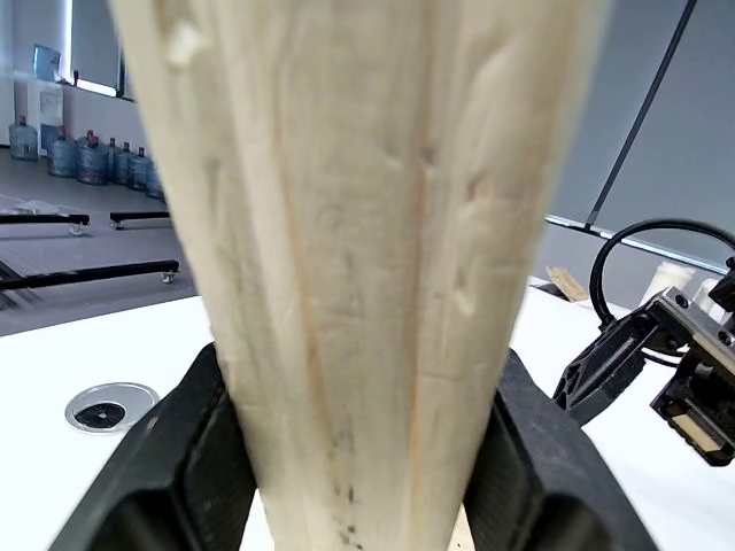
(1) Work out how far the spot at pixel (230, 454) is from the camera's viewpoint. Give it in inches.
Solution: 2.4 in
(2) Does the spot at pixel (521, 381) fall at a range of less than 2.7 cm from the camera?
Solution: no
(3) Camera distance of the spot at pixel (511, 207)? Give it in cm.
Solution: 4.3 cm
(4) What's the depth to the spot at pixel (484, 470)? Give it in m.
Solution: 0.061 m
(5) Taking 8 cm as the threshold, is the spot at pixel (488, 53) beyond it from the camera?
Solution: no
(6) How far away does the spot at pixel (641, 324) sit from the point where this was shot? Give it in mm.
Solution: 158 mm
